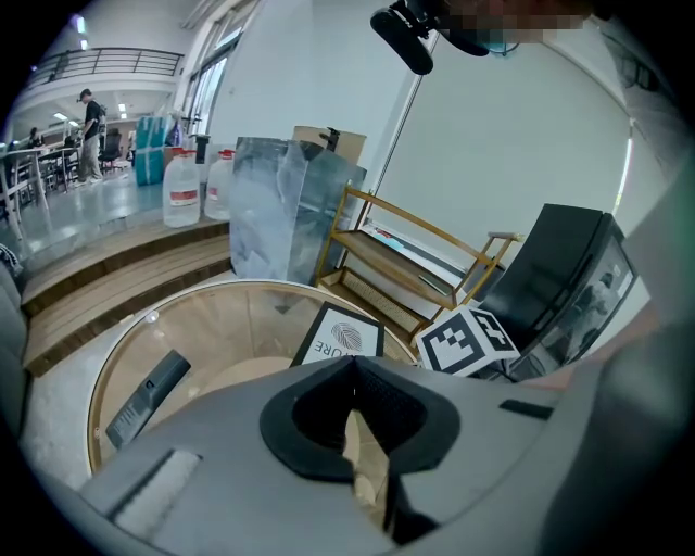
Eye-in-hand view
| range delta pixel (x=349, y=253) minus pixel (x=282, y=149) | 62.3cm |
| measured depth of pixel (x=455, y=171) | 81.6cm |
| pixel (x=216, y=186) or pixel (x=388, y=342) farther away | Pixel (x=216, y=186) |
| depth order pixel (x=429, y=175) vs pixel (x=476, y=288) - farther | Pixel (x=429, y=175) |
